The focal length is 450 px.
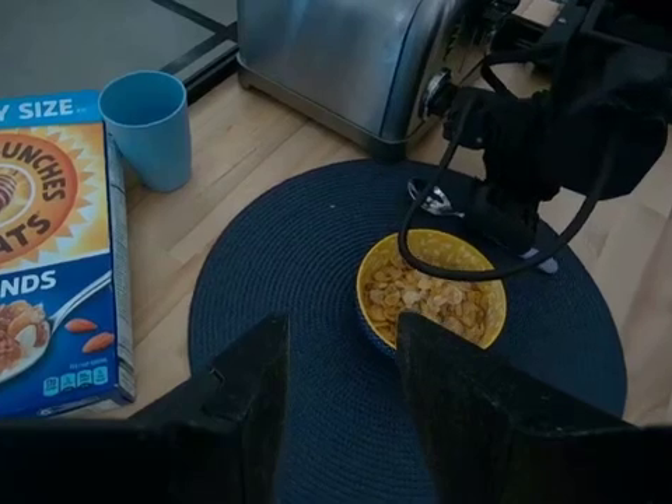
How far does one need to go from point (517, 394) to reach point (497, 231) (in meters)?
0.311

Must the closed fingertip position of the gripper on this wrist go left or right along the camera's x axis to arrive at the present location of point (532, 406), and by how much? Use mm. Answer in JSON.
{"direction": "right", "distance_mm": 24}

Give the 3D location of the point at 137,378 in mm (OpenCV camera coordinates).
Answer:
(-166, 106, 367)

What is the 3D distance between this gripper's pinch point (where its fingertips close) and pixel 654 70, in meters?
0.262

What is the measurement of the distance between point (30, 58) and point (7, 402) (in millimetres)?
2173

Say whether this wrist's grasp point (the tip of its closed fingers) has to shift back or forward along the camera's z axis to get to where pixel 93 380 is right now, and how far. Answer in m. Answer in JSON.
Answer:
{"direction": "forward", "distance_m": 0.203}

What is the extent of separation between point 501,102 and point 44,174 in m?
0.405

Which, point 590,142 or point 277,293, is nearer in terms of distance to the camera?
point 590,142

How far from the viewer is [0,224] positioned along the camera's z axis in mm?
366

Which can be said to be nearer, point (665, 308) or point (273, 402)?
point (273, 402)

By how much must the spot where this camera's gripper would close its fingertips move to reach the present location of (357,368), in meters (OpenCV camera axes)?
(0.015, 0.080, 0.278)

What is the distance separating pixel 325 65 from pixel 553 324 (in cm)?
34.4

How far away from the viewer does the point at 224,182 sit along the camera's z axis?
1.606ft

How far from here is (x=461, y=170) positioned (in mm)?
530

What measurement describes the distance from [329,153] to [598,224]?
30.3 centimetres

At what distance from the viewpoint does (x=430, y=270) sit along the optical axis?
14.45 inches

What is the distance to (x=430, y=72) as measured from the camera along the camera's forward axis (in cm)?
44.9

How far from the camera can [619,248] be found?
488 mm

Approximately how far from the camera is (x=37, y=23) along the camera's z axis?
80.52 inches

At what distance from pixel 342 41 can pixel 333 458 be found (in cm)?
38.3

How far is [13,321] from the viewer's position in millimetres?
327

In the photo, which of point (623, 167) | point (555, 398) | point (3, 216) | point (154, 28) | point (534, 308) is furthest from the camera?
point (154, 28)

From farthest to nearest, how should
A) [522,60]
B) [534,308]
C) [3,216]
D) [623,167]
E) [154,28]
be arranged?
[154,28] → [522,60] → [534,308] → [3,216] → [623,167]

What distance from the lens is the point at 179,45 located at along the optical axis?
202.9cm

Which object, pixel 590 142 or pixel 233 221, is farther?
pixel 233 221

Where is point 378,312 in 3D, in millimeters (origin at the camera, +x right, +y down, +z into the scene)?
(35, 51, 380)

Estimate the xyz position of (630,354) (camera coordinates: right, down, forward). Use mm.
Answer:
(266, 93, 422)
